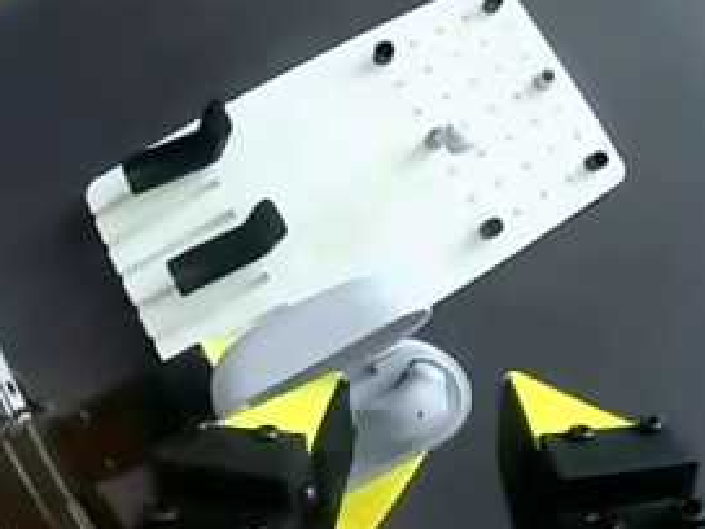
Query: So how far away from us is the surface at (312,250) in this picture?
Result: The surface at (312,250) is at a depth of 30.5 centimetres.
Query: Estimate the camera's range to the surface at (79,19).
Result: The distance between the lens and the surface at (79,19) is 31.5 centimetres.
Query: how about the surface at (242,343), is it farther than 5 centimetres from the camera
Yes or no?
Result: Yes
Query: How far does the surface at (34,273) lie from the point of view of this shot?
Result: Seen from the camera, the surface at (34,273) lies at a depth of 30.6 centimetres.
